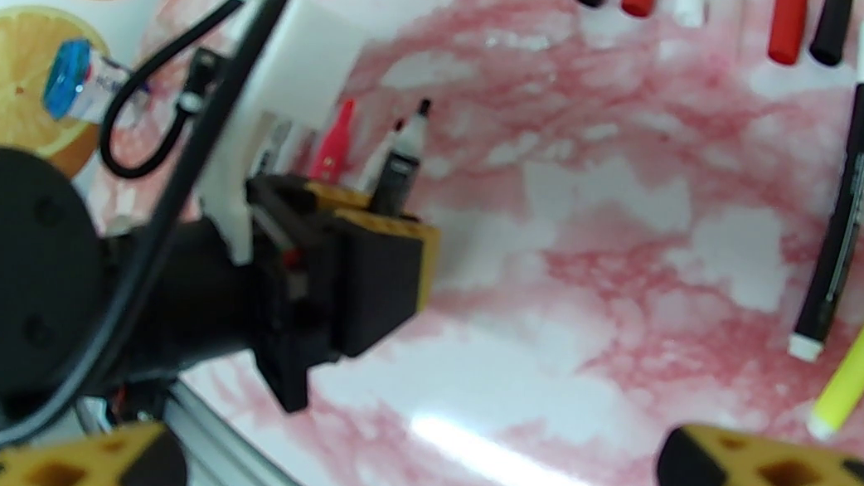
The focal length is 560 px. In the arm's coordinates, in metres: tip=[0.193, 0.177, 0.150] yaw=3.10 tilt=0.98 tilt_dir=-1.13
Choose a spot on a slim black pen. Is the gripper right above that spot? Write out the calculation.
Slim black pen: pixel (841, 206)
Spot straight below the gripper: (636, 417)
Error right in the picture ≈ 0.097 m
Error up in the picture ≈ 0.067 m
Picture right, in the arm's axes = (cos(yaw), sin(yaw)) = (cos(3.10), sin(3.10)) = (-0.999, 0.042)
Picture up, in the arm's axes = (-sin(yaw), cos(yaw)) = (-0.042, -0.999)
Move = error right * picture right + error up * picture up = 0.097 * (-0.999, 0.042) + 0.067 * (-0.042, -0.999) = (-0.100, -0.063) m
Target = tip + move = (0.193, 0.177) + (-0.100, -0.063) = (0.093, 0.114) m
Distance to move = sqrt((-0.100)^2 + (-0.063)^2) = 0.118 m
Lined up (within 0.02 m)? 0.118 >= 0.02, so no
